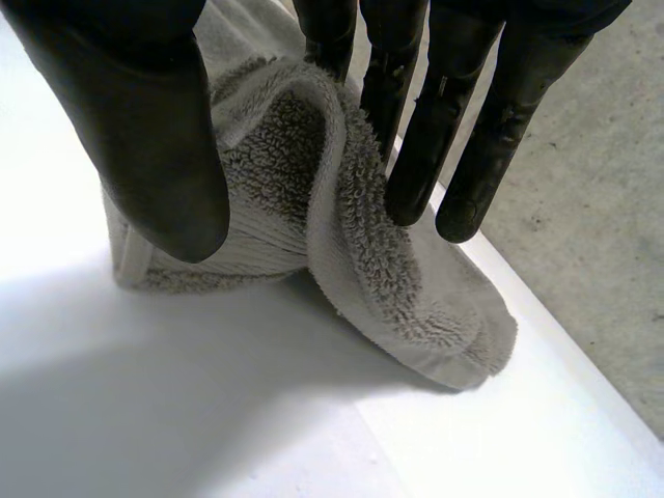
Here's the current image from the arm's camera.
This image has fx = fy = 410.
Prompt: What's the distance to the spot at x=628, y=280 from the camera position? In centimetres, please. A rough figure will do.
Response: 57 centimetres

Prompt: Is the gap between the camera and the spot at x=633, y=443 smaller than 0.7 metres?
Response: Yep

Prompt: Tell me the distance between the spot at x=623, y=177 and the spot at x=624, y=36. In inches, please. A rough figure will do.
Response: 8 inches

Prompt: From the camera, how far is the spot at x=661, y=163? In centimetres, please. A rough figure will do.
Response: 54 centimetres

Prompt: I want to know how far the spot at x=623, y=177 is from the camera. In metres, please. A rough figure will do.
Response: 0.57 metres

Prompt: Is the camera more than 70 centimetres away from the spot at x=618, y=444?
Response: Nope

